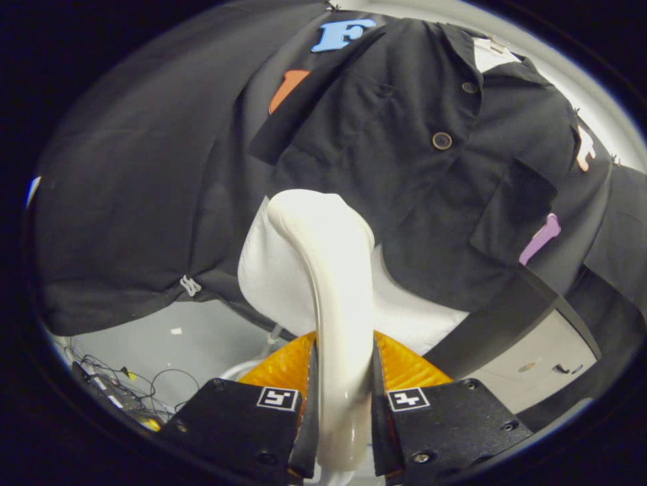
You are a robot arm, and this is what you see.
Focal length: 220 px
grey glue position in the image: no grey glue visible
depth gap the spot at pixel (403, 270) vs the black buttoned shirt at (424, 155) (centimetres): 4.3
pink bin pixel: not in frame
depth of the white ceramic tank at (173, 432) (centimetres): no white ceramic tank in this image
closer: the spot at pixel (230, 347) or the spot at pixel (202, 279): spot at pixel (230, 347)
